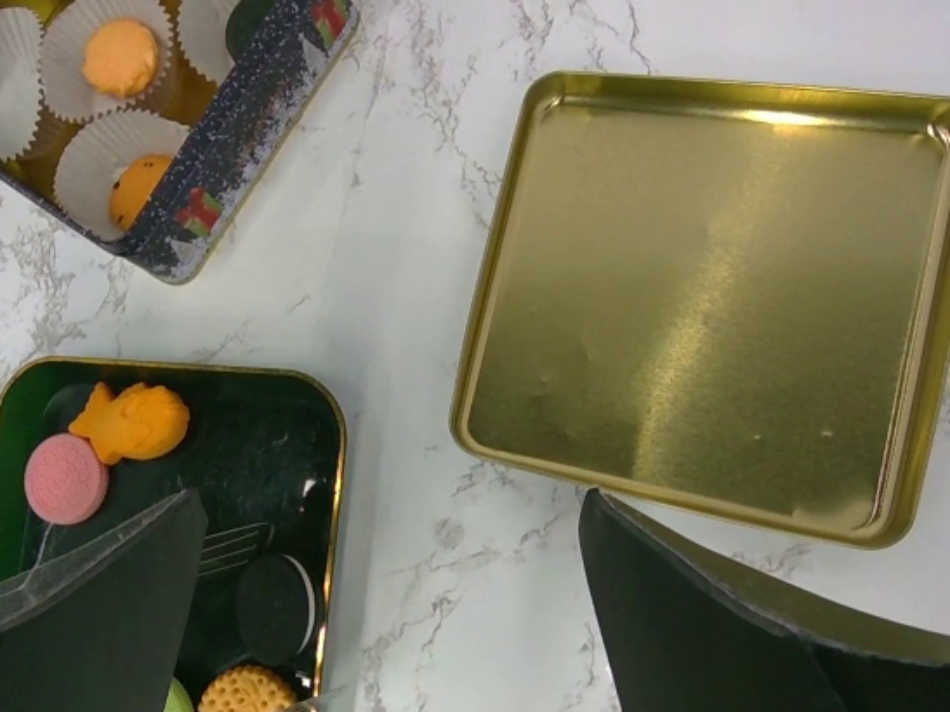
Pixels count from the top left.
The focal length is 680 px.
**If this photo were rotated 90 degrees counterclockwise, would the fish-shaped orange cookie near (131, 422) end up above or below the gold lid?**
below

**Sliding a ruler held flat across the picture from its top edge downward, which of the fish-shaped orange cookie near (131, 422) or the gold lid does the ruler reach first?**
the gold lid

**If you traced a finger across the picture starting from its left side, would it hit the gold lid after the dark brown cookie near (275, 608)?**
yes

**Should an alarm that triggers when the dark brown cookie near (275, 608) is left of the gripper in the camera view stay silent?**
no

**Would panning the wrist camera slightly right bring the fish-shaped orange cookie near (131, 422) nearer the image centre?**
no

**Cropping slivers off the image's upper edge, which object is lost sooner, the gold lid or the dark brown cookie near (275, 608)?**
the gold lid

